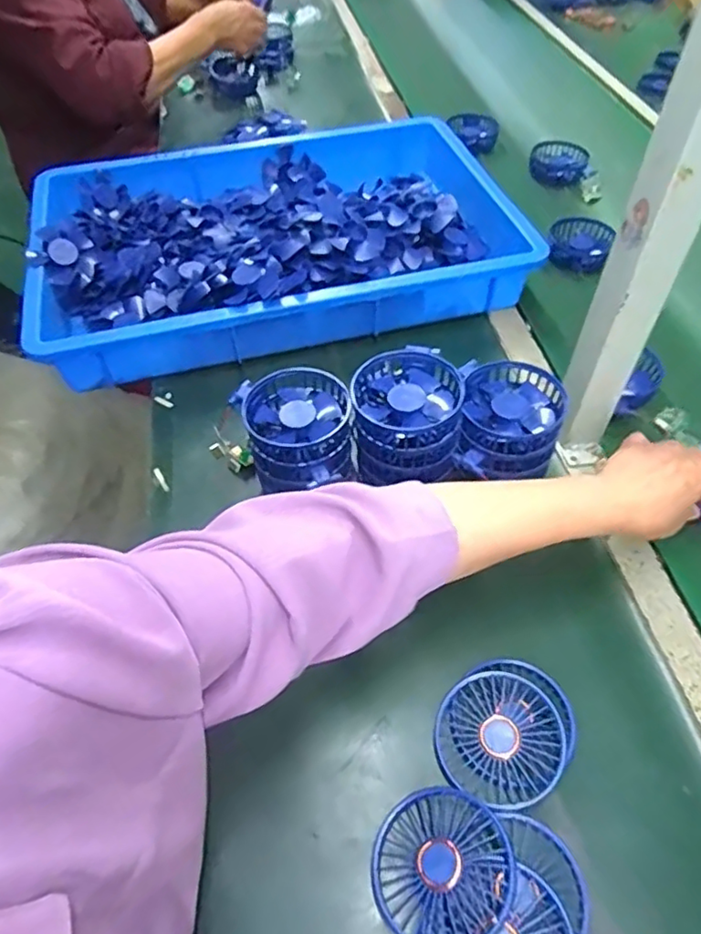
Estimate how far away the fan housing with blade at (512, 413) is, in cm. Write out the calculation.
Endpoints: (511, 360), (511, 479)
Actual size ≈ 10.4 cm
Apparent size = 479 - 360 = 119 px
Focal length ≈ 610 px
Distance = focal length × actual size / apparent size = 610 × 10.4 / 119 = 53.3 cm
